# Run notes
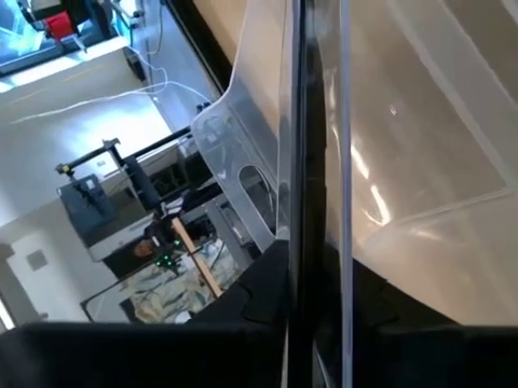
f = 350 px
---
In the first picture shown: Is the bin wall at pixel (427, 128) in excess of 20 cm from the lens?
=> no
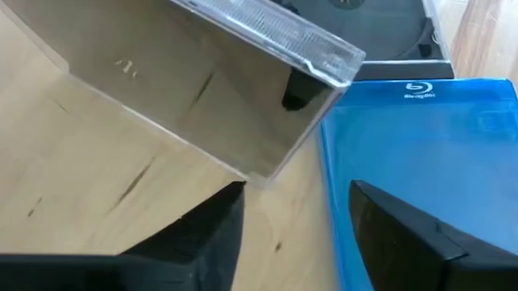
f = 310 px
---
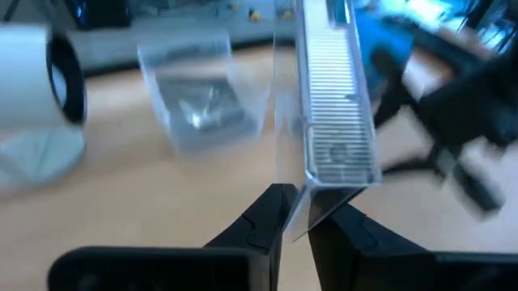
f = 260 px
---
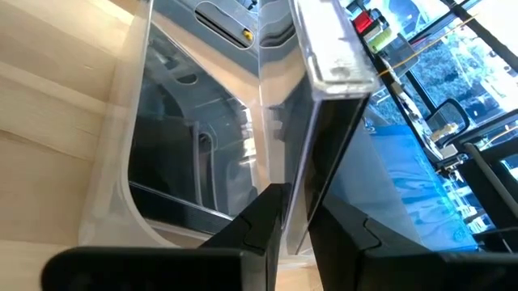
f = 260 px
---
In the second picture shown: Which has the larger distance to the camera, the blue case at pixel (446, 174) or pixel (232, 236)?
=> the blue case at pixel (446, 174)
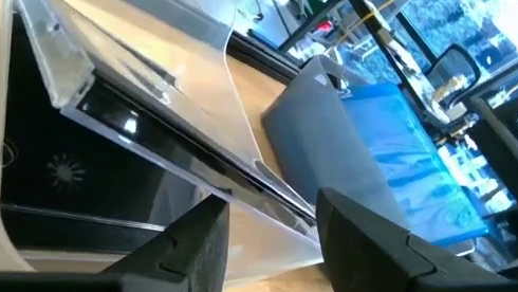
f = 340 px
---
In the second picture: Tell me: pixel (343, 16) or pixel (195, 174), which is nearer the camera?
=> pixel (195, 174)
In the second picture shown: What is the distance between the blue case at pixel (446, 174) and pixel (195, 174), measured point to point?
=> approx. 15 cm
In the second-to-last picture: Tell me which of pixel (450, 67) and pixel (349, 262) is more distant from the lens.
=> pixel (450, 67)
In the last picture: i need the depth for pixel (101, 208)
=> approx. 17 cm
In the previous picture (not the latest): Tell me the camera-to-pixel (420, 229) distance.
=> approx. 27 cm
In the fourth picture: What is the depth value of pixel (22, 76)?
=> approx. 15 cm
